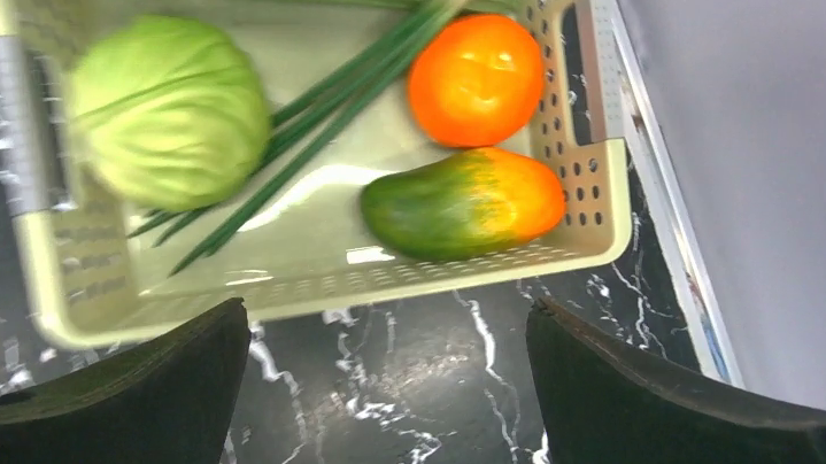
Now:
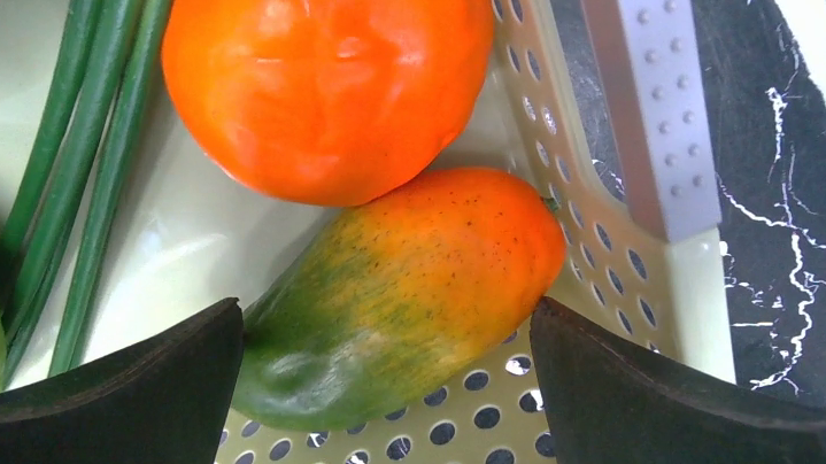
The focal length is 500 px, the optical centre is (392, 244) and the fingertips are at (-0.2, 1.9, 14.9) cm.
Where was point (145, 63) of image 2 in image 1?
[410, 56]
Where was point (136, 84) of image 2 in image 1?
[401, 63]
